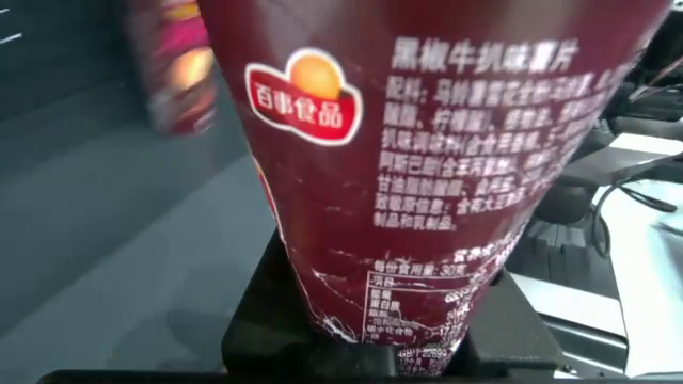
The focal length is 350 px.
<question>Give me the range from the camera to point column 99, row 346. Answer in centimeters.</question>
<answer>Somewhere near 25 centimeters.</answer>
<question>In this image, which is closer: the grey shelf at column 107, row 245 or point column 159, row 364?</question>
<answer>Point column 159, row 364 is nearer the lens.</answer>
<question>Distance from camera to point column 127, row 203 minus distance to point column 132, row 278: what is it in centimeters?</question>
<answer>Point column 127, row 203 is farther by 6 centimeters.</answer>
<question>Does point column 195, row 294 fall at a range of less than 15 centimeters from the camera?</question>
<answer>Nope</answer>
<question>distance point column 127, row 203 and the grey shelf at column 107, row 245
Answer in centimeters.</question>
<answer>~5 centimeters</answer>
